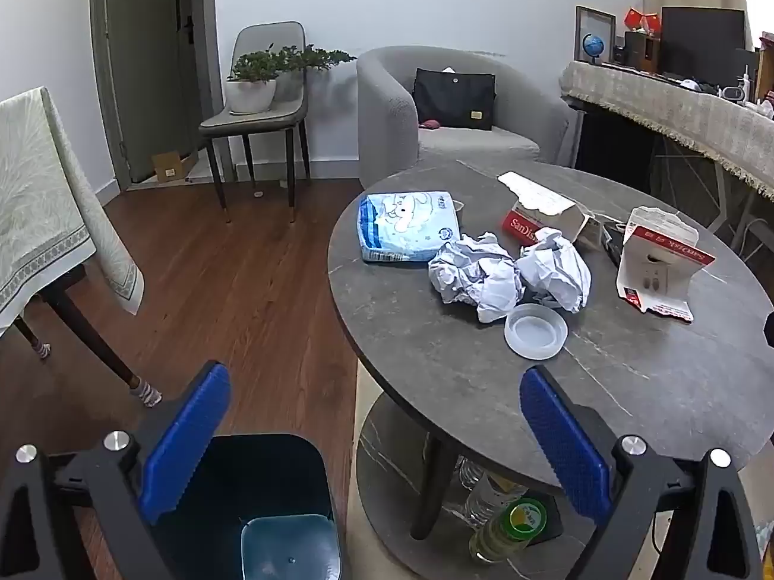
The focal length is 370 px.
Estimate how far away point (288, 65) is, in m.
1.312
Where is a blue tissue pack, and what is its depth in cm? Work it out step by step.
Pixel: (400, 227)
Edges: (357, 228), (458, 225)
Span in the image = sqrt((458 - 357)^2 + (228 - 225)^2) = 101 px
Actual span ≈ 7.8 cm
Distance from the camera = focal length * actual span / span in the image = 370 * 7.8 / 101 = 28.6 cm
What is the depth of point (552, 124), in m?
1.101
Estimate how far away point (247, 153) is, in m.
1.678
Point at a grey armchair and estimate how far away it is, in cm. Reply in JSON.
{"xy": [531, 122], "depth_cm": 118.1}
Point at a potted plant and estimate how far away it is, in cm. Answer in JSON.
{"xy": [251, 85], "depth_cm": 124.7}
